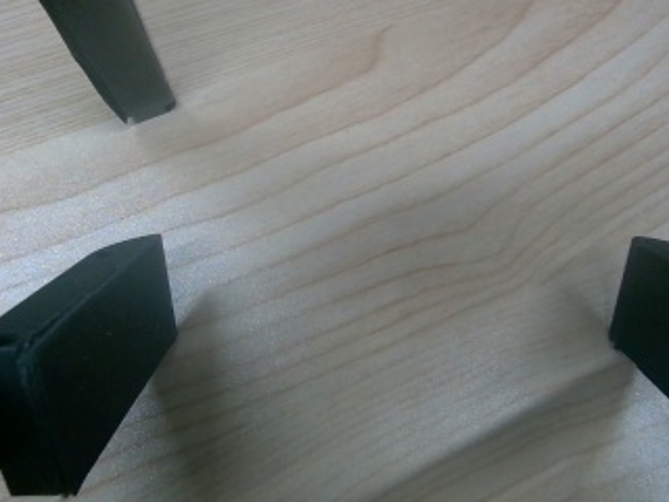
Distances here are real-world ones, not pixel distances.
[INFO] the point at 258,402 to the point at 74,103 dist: 9 cm
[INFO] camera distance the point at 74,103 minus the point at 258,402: 3 cm
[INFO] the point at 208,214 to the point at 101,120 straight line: 4 cm
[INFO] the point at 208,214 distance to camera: 11 cm
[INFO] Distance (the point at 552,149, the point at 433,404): 7 cm
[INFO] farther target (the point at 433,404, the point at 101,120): the point at 101,120
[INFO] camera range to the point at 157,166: 11 cm
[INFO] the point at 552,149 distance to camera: 11 cm
